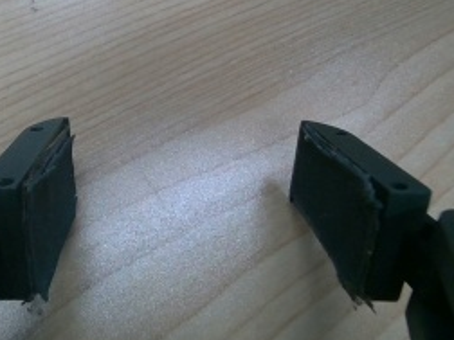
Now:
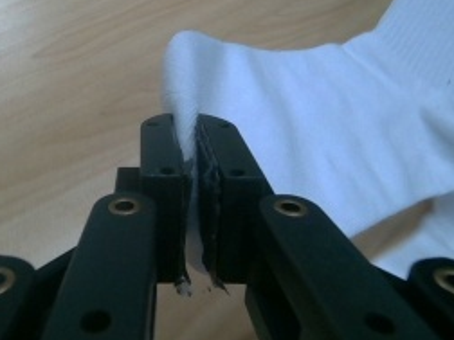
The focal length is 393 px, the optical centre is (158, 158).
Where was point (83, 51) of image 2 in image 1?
out of view
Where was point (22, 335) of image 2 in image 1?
on the gripper
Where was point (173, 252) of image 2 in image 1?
on the gripper
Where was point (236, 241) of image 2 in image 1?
on the gripper
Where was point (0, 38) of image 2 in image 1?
out of view
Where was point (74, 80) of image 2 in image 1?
out of view
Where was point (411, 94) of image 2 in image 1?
out of view
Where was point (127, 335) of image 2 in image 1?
on the gripper
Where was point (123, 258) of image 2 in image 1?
on the gripper
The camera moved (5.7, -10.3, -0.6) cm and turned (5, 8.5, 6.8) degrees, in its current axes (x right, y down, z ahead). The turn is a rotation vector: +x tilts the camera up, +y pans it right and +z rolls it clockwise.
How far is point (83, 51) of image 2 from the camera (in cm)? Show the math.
Match in image 1: out of view, so can't triangulate
Depth by eye ≈ 22.8 cm
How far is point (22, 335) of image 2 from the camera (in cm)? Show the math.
Match in image 1: it moves with the camera, so can't triangulate
Depth by eye ≈ 5.7 cm
